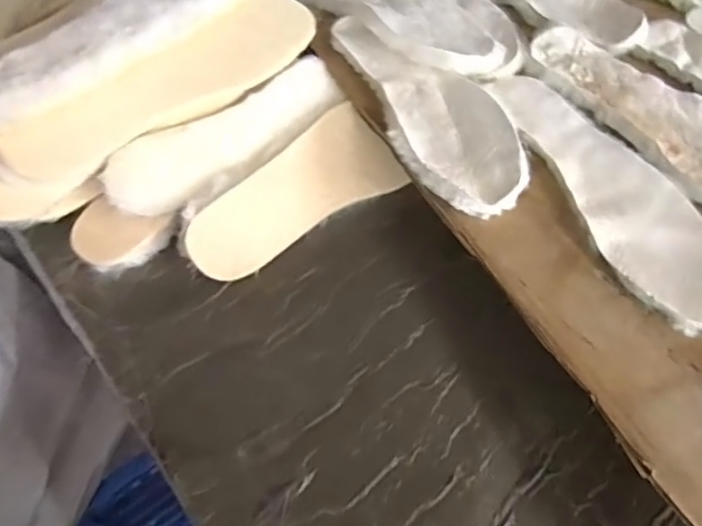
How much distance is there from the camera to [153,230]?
0.51m

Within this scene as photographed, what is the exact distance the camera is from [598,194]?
17.74 inches

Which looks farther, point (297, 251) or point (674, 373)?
point (297, 251)

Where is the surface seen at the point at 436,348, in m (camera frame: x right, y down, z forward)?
(0.072, 0.066, 0.484)

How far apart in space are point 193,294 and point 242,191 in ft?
0.31

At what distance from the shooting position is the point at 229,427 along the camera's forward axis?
462 millimetres

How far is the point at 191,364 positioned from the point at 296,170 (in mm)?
178

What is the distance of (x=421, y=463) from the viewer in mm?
444

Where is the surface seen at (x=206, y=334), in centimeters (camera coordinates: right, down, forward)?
(-11.3, 5.3, 49.4)

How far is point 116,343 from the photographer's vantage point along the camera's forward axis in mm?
490

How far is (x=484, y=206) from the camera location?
447 millimetres

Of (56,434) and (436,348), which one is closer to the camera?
(436,348)

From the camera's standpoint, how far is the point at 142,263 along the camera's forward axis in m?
0.51

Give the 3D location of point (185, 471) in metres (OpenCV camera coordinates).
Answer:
(-0.112, 0.140, 0.446)

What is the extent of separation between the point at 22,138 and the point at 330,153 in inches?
9.31

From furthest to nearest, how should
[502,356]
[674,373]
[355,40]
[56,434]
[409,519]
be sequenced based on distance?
[56,434] > [355,40] > [502,356] > [409,519] > [674,373]

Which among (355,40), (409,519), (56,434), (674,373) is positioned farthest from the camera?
(56,434)

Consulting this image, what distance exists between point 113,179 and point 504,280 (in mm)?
322

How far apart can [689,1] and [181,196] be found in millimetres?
585

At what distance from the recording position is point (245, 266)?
0.50 m

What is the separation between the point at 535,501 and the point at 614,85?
0.36m

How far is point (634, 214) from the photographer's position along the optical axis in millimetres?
435
